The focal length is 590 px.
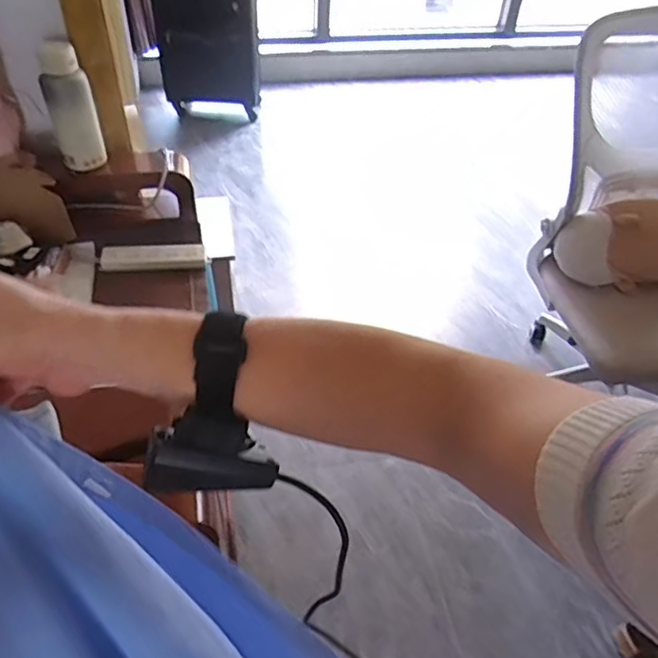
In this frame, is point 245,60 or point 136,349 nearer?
point 136,349

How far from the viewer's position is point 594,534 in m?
0.213

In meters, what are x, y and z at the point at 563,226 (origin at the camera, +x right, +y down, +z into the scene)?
(0.532, -0.233, 1.342)

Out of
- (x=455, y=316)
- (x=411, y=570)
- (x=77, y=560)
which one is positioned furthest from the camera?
(x=455, y=316)

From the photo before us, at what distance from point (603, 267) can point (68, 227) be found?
115.6 cm

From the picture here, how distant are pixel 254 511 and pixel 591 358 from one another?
80.1 centimetres

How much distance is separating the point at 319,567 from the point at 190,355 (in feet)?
3.366

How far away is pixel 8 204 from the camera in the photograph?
1116mm

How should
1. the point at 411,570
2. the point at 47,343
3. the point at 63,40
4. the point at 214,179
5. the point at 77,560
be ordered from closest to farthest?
the point at 47,343 → the point at 77,560 → the point at 63,40 → the point at 411,570 → the point at 214,179

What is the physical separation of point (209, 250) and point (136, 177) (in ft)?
0.838

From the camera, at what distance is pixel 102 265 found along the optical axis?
1.198m

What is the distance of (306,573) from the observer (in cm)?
121.2

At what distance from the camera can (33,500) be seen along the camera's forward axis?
1.172 ft

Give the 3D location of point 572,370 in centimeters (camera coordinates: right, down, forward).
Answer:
(55.1, 9.4, 133.8)

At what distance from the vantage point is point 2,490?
348mm

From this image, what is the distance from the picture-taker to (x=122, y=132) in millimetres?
1223

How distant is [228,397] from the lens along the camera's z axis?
0.314 meters

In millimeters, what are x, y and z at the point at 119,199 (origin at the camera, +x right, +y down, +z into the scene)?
(-476, -294, 1343)

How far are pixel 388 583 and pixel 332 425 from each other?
3.260 feet

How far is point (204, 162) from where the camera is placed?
7.270 ft

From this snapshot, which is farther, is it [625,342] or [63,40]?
[625,342]

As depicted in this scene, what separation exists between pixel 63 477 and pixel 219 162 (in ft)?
6.534

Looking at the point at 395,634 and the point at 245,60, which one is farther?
the point at 245,60
